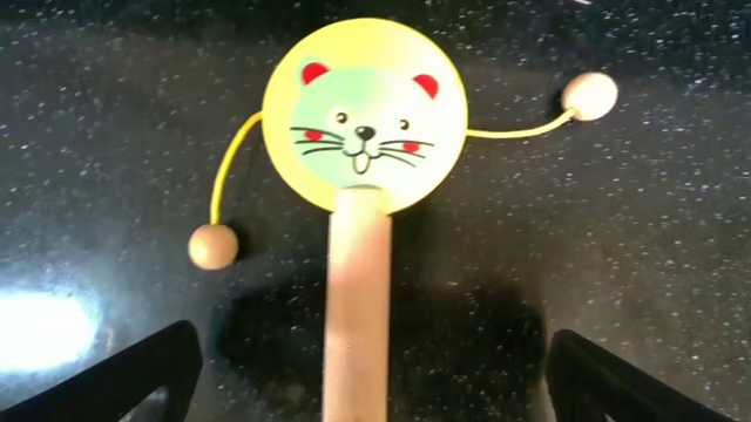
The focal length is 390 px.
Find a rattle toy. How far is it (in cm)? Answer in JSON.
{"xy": [366, 130], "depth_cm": 9.3}
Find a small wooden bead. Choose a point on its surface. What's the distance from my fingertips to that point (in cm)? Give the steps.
Where the fingertips would meet: pixel (374, 332), depth ≈ 9.9 cm
Small wooden bead: pixel (590, 93), depth ≈ 9.4 cm
Ahead = object depth − fingertip depth = 9.4 − 9.9 = -0.5 cm
Right of the fingertips ≈ 5.3 cm
Down from the fingertips ≈ -6.0 cm
Distance = √(ahead² + right² + down²) = √((-0.5)² + 5.3² + (-6.0)²) = 8.0 cm
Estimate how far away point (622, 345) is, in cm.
10.2
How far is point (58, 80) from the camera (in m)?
0.105
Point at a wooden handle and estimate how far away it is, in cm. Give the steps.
Pixel: (356, 358)
Edge pixels: (326, 304), (388, 306)
Apparent size = √((388 − 326)² + (306 − 304)²) = 62 px
Actual size ≈ 1.5 cm
Distance from the camera = focal length × actual size ÷ apparent size = 390 × 1.5 ÷ 62 = 9.4 cm
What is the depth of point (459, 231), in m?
0.103
